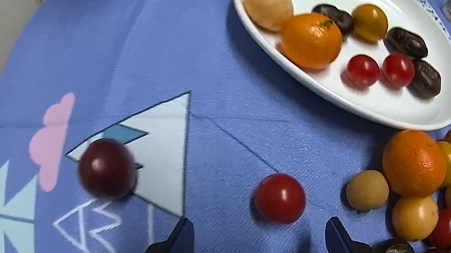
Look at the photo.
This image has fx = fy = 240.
Prompt: Planning a pinch grasp on the red tomato at pixel (279, 199): how wide is it?
Response: approximately 3.0 centimeters

Prompt: Report the point-to-point distance between the red tomato at pixel (279, 199) and the tan round fruit at pixel (367, 190).
Response: approximately 5.8 centimeters

